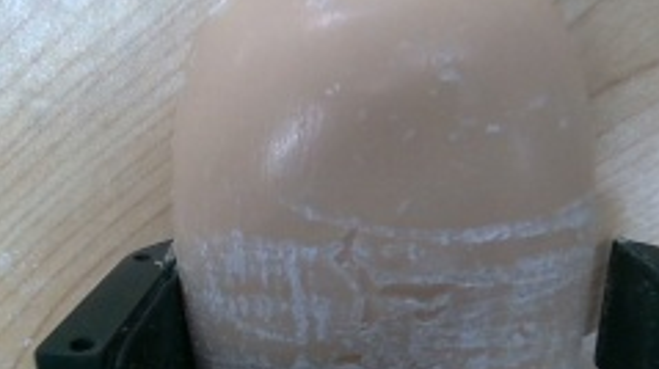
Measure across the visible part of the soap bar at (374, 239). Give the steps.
Actual size ≈ 5.1 cm
Opposite edges: (175, 239), (594, 239)
Size in the image = 594 - 175 = 419 px
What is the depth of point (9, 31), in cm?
8.8
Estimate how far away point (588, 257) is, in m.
0.073
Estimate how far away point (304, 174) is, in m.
0.064
